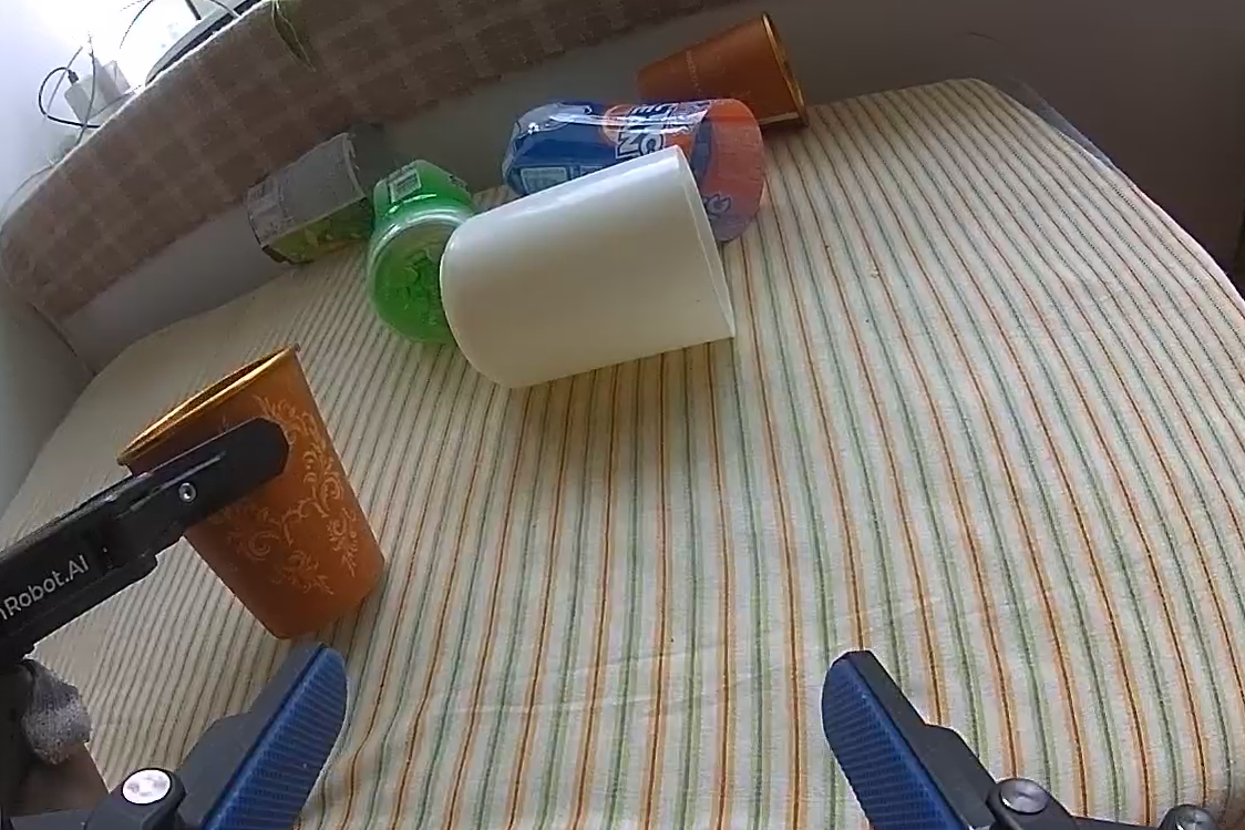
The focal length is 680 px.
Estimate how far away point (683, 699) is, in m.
0.174
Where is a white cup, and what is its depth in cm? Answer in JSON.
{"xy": [587, 273], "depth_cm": 22.2}
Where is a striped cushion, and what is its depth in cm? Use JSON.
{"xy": [994, 438], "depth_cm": 18.6}
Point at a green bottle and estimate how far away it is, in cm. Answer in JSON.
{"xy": [421, 203], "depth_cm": 30.3}
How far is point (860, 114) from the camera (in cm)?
34.2
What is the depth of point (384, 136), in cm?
44.8
